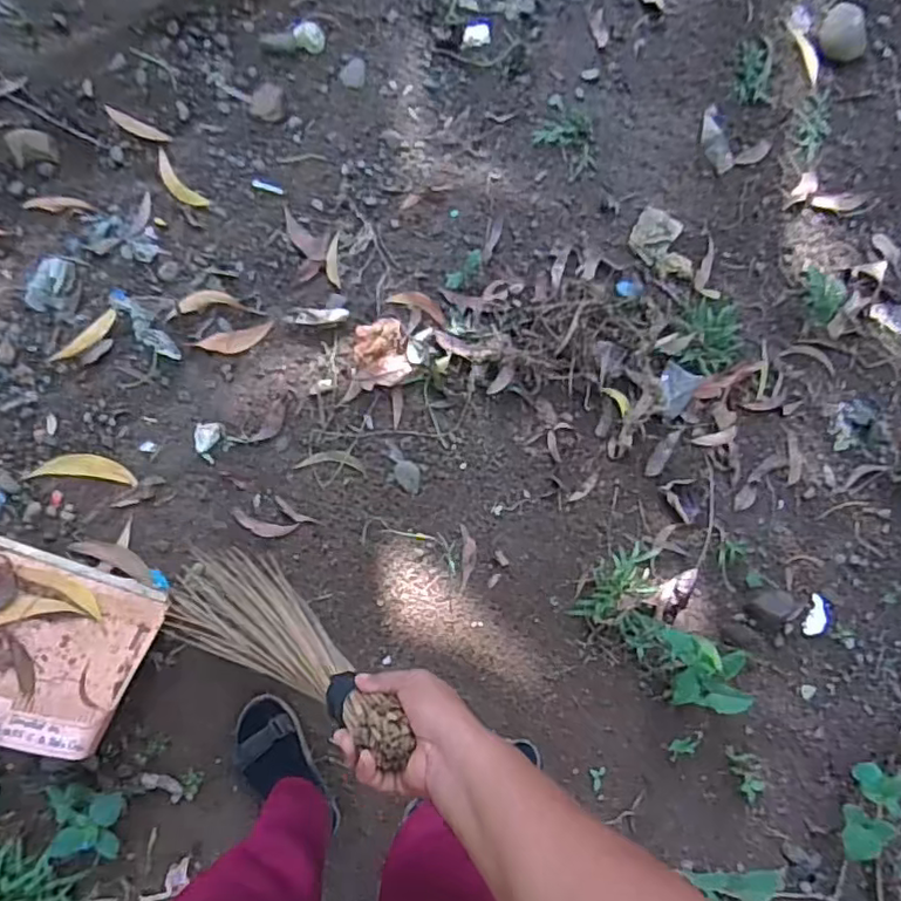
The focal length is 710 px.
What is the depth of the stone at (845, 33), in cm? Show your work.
Opposite edges: (842, 1), (842, 65)
Physical size ≈ 12.1 cm
Size in the image = 65 − 1 = 64 px
Distance from the camera = focal length × physical size ÷ size in the image = 710 × 12.1 ÷ 64 = 134.2 cm
